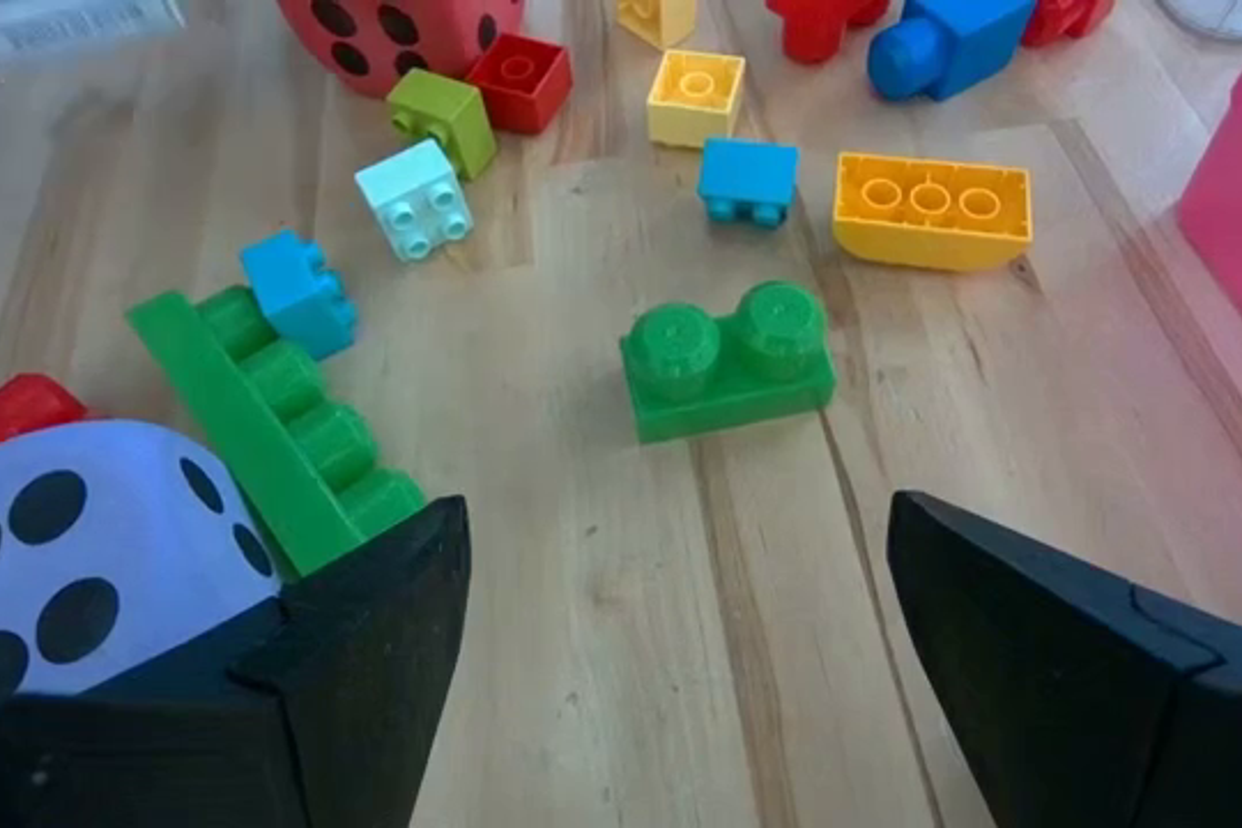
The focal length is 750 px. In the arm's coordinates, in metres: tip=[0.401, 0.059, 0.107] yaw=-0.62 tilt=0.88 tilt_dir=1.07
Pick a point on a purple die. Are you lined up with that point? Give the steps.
Purple die: at (54, 564)
Spot straight below the gripper: (722, 681)
Offset right in the picture ≈ -0.137 m
Offset up in the picture ≈ 0.011 m
Picture right, in the arm's axes = (cos(yaw), sin(yaw)) = (cos(-0.62), sin(-0.62)) = (0.814, -0.581)
Picture up, in the arm's axes = (-sin(yaw), cos(yaw)) = (0.581, 0.814)
Move = offset right × picture right + offset up × picture up = -0.137 × (0.814, -0.581) + 0.011 × (0.581, 0.814) = (-0.105, 0.089) m
Target = tip + move = (0.401, 0.059) + (-0.105, 0.089) = (0.296, 0.148) m
Distance to move = √((-0.105)² + 0.089²) = 0.138 m
Lined up (within 0.02 m)? 0.138 ≥ 0.02, so no
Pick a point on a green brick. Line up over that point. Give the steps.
Green brick: at (727, 364)
Spot straight below the gripper: (722, 681)
Offset right in the picture ≈ 0.007 m
Offset up in the picture ≈ 0.087 m
Picture right, in the arm's axes = (cos(yaw), sin(yaw)) = (cos(-0.62), sin(-0.62)) = (0.814, -0.581)
Picture up, in the arm's axes = (-sin(yaw), cos(yaw)) = (0.581, 0.814)
Move = offset right × picture right + offset up × picture up = 0.007 × (0.814, -0.581) + 0.087 × (0.581, 0.814) = (0.056, 0.067) m
Target = tip + move = (0.401, 0.059) + (0.056, 0.067) = (0.457, 0.126) m
Distance to move = √(0.056² + 0.067²) = 0.087 m
Lined up to begin with (within 0.02 m)? 0.087 ≥ 0.02, so no
